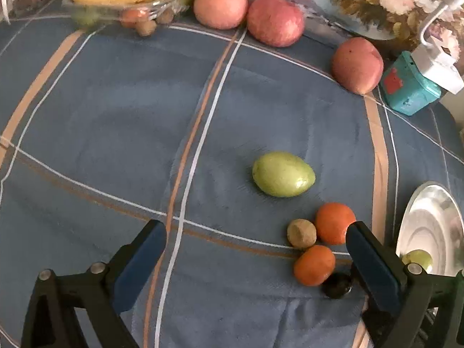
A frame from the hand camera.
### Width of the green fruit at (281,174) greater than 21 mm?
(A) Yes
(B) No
A

